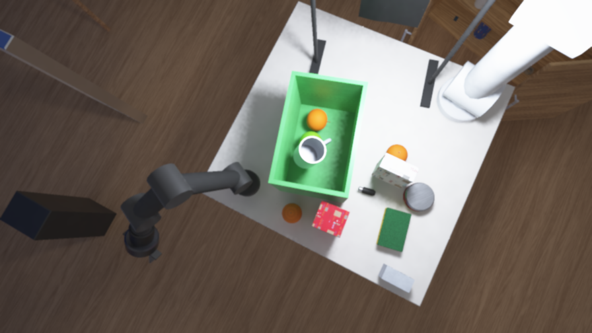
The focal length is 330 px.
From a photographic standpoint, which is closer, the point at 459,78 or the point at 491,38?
the point at 459,78

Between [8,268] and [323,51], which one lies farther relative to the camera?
[8,268]

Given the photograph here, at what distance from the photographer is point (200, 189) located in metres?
0.726

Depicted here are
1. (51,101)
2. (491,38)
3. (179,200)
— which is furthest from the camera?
(51,101)

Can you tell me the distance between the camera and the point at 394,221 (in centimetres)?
96.4

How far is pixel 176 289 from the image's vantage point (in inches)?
70.92

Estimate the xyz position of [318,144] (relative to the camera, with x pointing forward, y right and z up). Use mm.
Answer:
(923, 62, 62)

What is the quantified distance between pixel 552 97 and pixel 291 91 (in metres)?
1.294

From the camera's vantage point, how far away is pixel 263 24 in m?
2.018

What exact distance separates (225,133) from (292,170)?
988 mm

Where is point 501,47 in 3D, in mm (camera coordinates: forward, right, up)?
(694, 430, 248)

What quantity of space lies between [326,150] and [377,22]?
127.1 cm

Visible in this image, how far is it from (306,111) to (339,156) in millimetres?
179

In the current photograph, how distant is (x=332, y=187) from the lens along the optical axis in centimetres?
102.3

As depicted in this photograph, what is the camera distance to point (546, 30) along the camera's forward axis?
1.802ft

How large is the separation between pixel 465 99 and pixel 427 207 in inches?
12.63

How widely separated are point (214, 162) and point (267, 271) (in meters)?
0.916

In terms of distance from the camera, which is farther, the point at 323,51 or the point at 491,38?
the point at 491,38

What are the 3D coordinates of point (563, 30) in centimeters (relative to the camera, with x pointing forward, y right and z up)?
(53.3, 43.0, 21.9)

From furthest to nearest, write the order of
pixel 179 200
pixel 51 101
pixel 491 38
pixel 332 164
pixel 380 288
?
1. pixel 51 101
2. pixel 491 38
3. pixel 380 288
4. pixel 332 164
5. pixel 179 200

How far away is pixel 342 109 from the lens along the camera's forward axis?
1048mm

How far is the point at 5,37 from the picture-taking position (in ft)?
3.704

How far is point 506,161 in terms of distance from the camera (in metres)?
1.760
